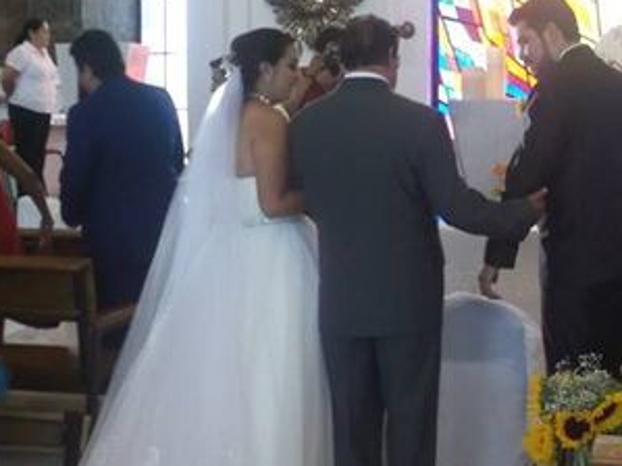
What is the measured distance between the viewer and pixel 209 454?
4.43 meters

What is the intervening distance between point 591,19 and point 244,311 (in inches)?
346

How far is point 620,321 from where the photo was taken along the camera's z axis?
468cm

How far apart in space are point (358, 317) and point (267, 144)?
2.17 feet

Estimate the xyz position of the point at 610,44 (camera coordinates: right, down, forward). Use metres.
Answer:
(2.29, -1.44, 10.83)

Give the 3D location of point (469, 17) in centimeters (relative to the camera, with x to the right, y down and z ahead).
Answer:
(140, -191, 1264)

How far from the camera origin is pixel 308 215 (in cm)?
464

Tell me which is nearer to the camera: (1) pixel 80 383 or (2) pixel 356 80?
(2) pixel 356 80

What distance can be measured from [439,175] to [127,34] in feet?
45.1

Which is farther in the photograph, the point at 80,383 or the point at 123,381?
the point at 80,383

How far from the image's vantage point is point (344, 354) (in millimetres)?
4443

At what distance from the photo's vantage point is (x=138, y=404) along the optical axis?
461cm

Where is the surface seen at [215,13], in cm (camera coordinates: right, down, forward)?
(-86, -198, 1294)

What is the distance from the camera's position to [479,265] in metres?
6.19

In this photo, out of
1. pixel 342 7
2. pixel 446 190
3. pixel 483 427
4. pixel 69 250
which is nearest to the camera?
pixel 446 190

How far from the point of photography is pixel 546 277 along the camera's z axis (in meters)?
4.70

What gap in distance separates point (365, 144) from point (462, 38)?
8.47 meters

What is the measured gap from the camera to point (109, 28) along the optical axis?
17281 mm

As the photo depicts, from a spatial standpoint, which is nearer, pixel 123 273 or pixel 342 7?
pixel 123 273

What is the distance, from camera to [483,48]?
1251 cm

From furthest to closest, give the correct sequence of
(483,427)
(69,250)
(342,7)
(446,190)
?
(342,7) > (69,250) > (483,427) > (446,190)

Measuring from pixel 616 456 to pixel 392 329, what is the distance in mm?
1731

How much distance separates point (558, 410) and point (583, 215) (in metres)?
1.06
